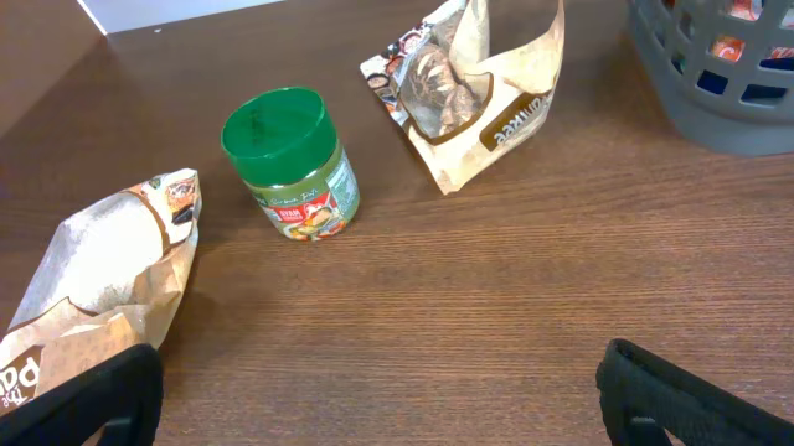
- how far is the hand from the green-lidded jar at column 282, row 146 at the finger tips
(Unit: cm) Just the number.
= 16.0
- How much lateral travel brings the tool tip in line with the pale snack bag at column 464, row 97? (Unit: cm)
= right 4.9
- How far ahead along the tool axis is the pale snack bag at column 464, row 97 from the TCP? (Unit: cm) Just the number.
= 23.8
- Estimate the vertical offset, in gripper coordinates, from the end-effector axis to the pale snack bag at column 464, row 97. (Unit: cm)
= up 2.6
